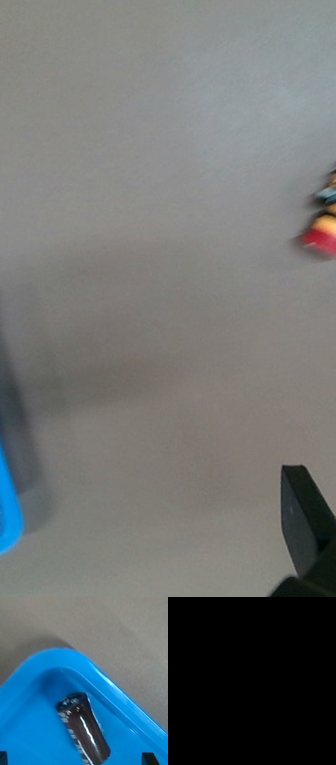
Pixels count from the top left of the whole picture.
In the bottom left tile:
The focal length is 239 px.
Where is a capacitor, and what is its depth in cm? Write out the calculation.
Position in the image: (84, 729)
Endpoints: (70, 735), (98, 724)
Size in pixels = √((98 - 70)² + (735 - 724)²) = 30 px
True size ≈ 2.5 cm
Distance = focal length · true size / size in pixels = 239 · 2.5 / 30 = 19.9 cm
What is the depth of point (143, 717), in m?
0.204
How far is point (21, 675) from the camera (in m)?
0.178
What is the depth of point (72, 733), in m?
0.204
